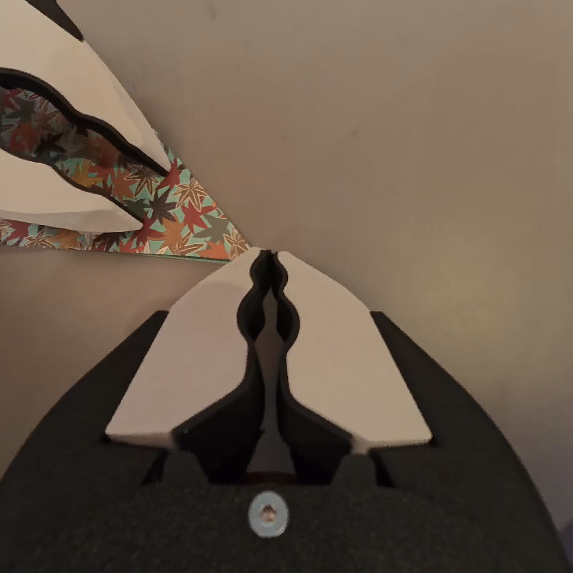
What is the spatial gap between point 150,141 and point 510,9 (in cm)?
17.1

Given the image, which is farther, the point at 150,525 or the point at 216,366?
the point at 216,366

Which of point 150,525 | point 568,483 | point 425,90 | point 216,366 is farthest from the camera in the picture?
point 425,90

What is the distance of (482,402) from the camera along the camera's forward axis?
0.457 feet

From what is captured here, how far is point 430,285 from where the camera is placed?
0.15 m

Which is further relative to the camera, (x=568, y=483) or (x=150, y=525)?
(x=568, y=483)

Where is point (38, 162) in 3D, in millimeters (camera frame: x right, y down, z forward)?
(-92, -46, 120)

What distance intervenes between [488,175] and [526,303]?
5.6 centimetres

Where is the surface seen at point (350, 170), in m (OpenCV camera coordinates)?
(0.029, -0.053, 0.155)

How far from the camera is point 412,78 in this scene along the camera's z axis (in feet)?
0.51

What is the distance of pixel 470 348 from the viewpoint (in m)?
0.14

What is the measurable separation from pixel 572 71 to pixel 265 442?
207 millimetres

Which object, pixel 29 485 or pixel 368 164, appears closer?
pixel 29 485

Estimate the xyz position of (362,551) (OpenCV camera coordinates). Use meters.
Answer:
(0.010, 0.036, 0.046)

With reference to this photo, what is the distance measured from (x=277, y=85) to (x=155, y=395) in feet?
0.51

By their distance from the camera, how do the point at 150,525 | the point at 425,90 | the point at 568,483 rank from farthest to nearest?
the point at 425,90, the point at 568,483, the point at 150,525

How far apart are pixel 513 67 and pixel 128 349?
19.1cm

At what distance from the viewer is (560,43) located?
5.87 inches

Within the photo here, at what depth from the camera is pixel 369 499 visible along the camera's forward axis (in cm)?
5.2

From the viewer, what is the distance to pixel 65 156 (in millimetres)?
171

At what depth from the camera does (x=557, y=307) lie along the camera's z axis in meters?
0.14

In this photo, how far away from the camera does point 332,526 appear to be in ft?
0.16

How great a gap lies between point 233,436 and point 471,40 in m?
0.19
